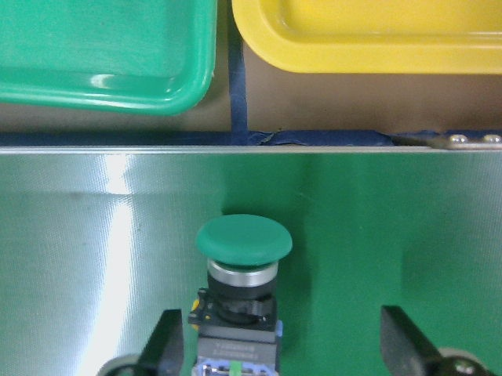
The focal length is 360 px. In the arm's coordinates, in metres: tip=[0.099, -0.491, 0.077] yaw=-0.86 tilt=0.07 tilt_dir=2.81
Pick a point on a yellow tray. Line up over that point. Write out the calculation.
Yellow tray: at (300, 35)
Where the gripper would land: (279, 319)
Gap right in the picture ≈ 0.014 m
Gap up in the picture ≈ 0.134 m
Picture right, in the arm's axes = (cos(yaw), sin(yaw)) = (cos(-0.86), sin(-0.86)) = (0.652, -0.758)
Picture up, in the arm's axes = (-sin(yaw), cos(yaw)) = (0.758, 0.652)
Move = gap right * picture right + gap up * picture up = 0.014 * (0.652, -0.758) + 0.134 * (0.758, 0.652) = (0.111, 0.077) m
New position = tip + move = (0.099, -0.491) + (0.111, 0.077) = (0.210, -0.414) m
Length of the move = sqrt(0.111^2 + 0.077^2) = 0.135 m
Lined up to begin with (within 0.02 m)? 0.135 >= 0.02, so no
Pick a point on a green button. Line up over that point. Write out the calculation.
Green button: at (236, 239)
Where the gripper would land: (279, 319)
Gap right in the picture ≈ -0.017 m
Gap up in the picture ≈ 0.038 m
Picture right, in the arm's axes = (cos(yaw), sin(yaw)) = (cos(-0.86), sin(-0.86)) = (0.652, -0.758)
Picture up, in the arm's axes = (-sin(yaw), cos(yaw)) = (0.758, 0.652)
Move = gap right * picture right + gap up * picture up = -0.017 * (0.652, -0.758) + 0.038 * (0.758, 0.652) = (0.018, 0.038) m
New position = tip + move = (0.099, -0.491) + (0.018, 0.038) = (0.117, -0.453) m
Length of the move = sqrt(0.018^2 + 0.038^2) = 0.042 m
Lined up to begin with (within 0.02 m)? 0.042 >= 0.02, so no
